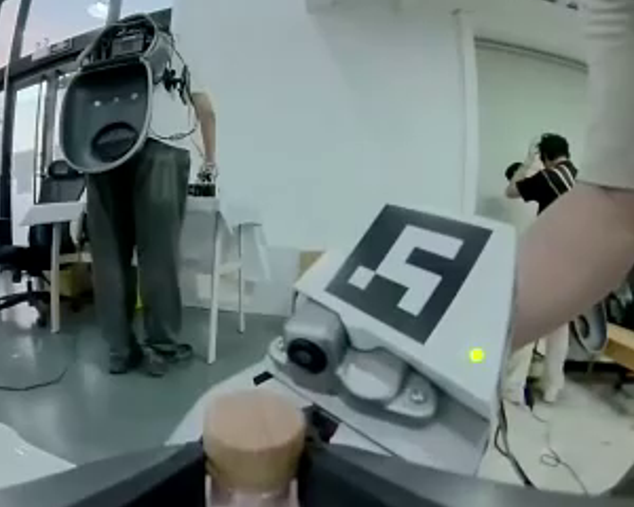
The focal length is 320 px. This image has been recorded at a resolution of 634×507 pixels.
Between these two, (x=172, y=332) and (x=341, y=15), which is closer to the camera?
(x=172, y=332)

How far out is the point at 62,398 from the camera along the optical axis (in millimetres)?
879

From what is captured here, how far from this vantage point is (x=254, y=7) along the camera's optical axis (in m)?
2.319

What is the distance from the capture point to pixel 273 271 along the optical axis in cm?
237.3

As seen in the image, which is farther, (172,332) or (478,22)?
(478,22)

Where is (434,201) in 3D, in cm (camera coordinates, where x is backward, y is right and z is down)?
(-236.7, 86.6, -38.5)

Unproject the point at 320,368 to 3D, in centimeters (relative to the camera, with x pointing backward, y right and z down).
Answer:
(-13.0, 0.2, 4.8)

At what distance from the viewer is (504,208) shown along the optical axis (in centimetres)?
243.7

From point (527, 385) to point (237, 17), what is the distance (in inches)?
139.51

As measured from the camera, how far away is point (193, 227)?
1.545 metres

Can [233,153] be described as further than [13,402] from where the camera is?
Yes

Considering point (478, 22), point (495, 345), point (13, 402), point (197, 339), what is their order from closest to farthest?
point (495, 345)
point (13, 402)
point (197, 339)
point (478, 22)

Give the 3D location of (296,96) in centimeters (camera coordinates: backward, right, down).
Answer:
(-236.6, -12.3, -121.3)

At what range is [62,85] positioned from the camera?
8.964ft

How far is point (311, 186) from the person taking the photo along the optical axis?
2409 millimetres

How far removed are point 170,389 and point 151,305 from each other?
0.358 meters

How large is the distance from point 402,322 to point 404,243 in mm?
35

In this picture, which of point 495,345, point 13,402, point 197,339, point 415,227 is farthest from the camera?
point 197,339

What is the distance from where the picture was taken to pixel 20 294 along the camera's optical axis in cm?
159.3

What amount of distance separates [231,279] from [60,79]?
3.202 m

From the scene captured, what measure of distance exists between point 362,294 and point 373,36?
278.6 centimetres

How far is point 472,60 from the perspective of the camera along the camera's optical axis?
2257 millimetres

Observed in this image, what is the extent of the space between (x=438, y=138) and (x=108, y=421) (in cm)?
261.1
